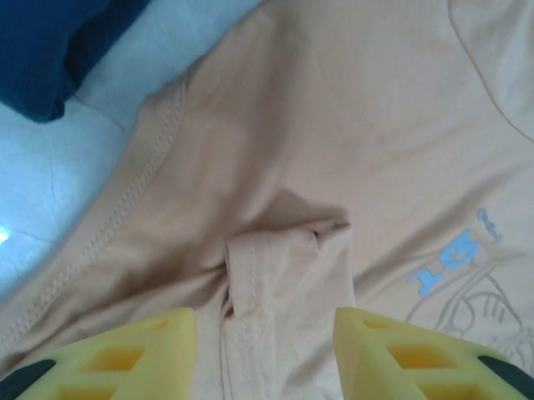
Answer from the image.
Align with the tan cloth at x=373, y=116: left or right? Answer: right
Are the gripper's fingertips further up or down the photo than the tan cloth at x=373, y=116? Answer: down
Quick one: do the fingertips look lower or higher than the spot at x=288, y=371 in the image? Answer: higher
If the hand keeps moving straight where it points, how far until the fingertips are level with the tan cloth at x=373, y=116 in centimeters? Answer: 8.5
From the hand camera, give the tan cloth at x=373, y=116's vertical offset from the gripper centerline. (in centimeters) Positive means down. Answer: -4.1
